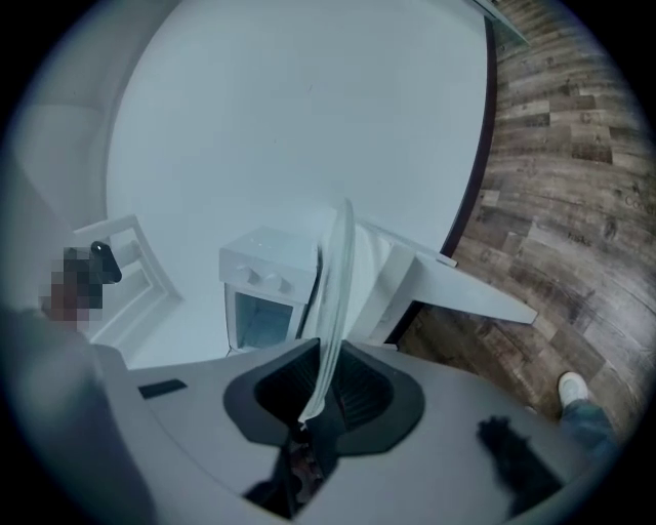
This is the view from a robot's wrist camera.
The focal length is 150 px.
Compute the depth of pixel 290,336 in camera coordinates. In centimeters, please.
48.7 centimeters

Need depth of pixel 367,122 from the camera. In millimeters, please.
514 millimeters

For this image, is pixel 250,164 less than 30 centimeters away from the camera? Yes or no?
no

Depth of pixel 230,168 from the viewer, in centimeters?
55.2 centimeters

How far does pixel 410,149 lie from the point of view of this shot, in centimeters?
56.5 centimeters

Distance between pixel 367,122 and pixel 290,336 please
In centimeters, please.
89.9 centimeters

